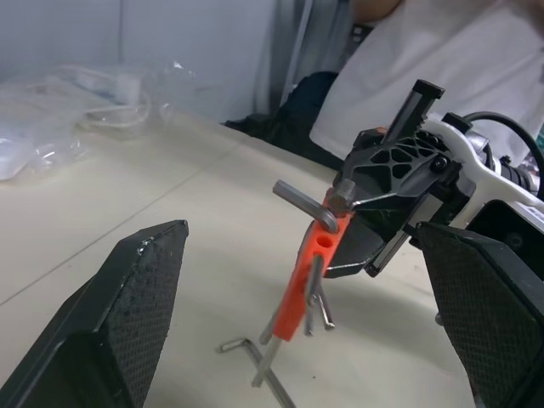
Of point <493, 26> and the holder seen at <308, 272>, the more remote from the camera is point <493, 26>.
Measured from the camera, the farther of point <434, 62> and point <373, 192> is point <434, 62>.
Between point <164, 328> and point <476, 193>, the one more in the foreground is point <164, 328>.
The distance from the camera to point <471, 84> is 59 cm.
In camera coordinates, point <397, 185> has a depth of 13 cm.
As the crow flies, the holder seen at <308, 272> to point <493, 26> is 68 cm.
